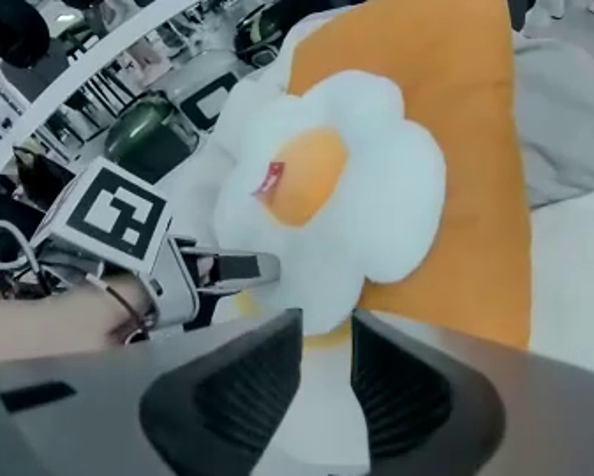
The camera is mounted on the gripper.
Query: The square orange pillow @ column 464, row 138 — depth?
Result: approx. 8.2 inches
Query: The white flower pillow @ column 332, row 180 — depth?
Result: approx. 9.8 inches
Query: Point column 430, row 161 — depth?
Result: approx. 7.3 inches
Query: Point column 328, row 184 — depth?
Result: approx. 9.9 inches
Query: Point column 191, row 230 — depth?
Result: approx. 25.3 inches
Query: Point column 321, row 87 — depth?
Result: approx. 11.5 inches
